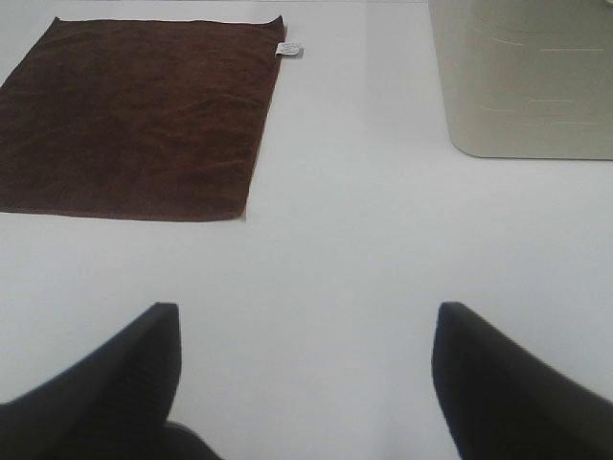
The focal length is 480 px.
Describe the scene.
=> A dark brown cloth with a small white tag lies flat on a white surface. A beige, bin-like object stands at the upper right. Two dark gripper fingers reach in from the bottom edge.
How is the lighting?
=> Bright and fairly even
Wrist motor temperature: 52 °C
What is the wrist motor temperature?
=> The wrist motor temperature is 52 °C.
Give the range difference of the towel at (135, 115) relative to pixel (125, 413).
=> Approximately 435mm
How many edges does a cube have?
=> A cube has 12 edges.
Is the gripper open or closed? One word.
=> Open
What's the depth of pixel (185, 402) in this frame?
=> Approximately 333mm
Which of pixel (240, 20) and pixel (47, 165) is at the greater distance from the camera?
=> Pixel (240, 20)
